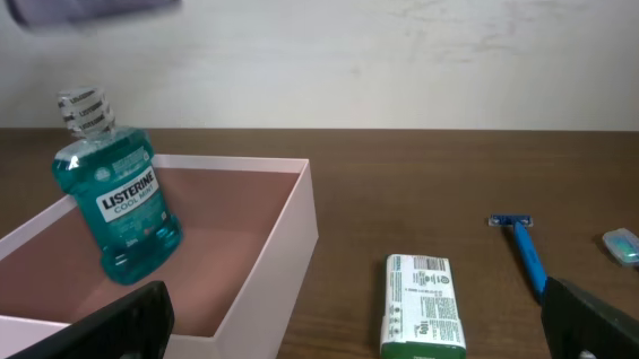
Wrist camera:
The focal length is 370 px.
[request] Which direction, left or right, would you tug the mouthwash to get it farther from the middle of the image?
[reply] left
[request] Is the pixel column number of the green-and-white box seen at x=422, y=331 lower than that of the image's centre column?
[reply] no
